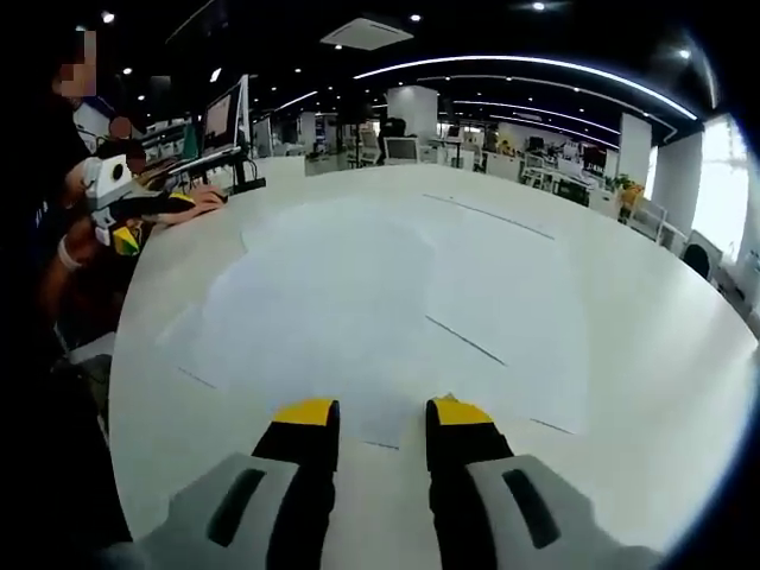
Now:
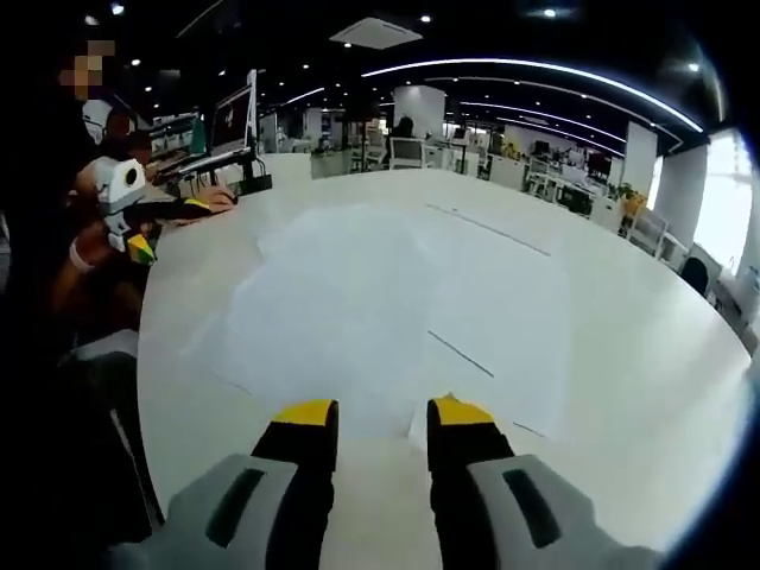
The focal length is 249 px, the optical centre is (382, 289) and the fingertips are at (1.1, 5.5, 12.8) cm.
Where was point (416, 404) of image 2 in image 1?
[412, 400]
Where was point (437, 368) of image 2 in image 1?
[437, 357]
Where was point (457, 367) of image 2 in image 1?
[462, 354]
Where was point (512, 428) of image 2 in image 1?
[528, 423]
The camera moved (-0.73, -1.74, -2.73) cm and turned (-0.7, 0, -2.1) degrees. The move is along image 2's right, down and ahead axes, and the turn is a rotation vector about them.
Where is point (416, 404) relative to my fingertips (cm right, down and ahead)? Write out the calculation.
In image 1: (412, 400)
Lens distortion: small
Without the rotation = (412, 400) rotated by (0.7, 0, 2.1) degrees = (408, 397)
Shift in x = 408 - 416 = -8 px, too small to triangulate
Depth by eye: about 15.6 cm
Right of the camera: about 2.3 cm
Down from the camera: about 7.8 cm
Offset = (right, down, depth) - fingertips = (2.3, 7.8, 15.6) - (1.1, 5.5, 12.8) = (1.2, 2.3, 2.8) cm
Between the fingers? no
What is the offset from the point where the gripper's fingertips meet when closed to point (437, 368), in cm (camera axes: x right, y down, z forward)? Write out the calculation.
In image 1: (437, 357)
Lens distortion: too large to triangulate
Depth by eye: about 18.1 cm
Right of the camera: about 4.2 cm
Down from the camera: about 6.1 cm
Offset = (right, down, depth) - fingertips = (4.2, 6.1, 18.1) - (1.1, 5.5, 12.8) = (3.1, 0.6, 5.3) cm
Between the fingers? no
